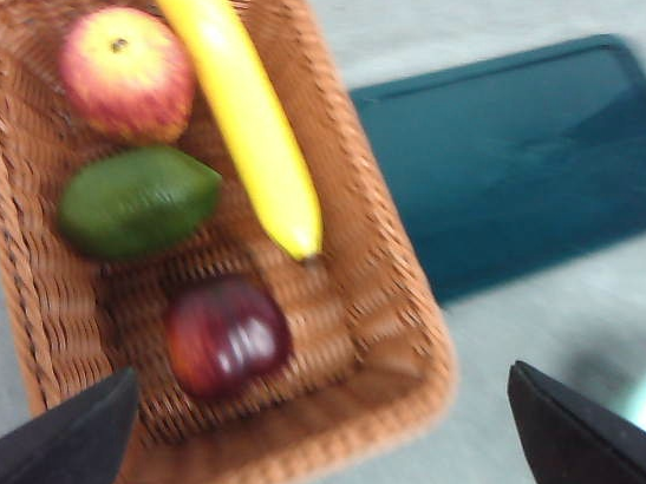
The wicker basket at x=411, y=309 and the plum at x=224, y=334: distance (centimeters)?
9.8
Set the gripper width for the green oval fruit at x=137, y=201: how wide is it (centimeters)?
5.5
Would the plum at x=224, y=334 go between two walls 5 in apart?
yes
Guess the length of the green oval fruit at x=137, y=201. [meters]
0.086
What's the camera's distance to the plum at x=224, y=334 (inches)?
10.0
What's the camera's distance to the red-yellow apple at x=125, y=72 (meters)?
0.278
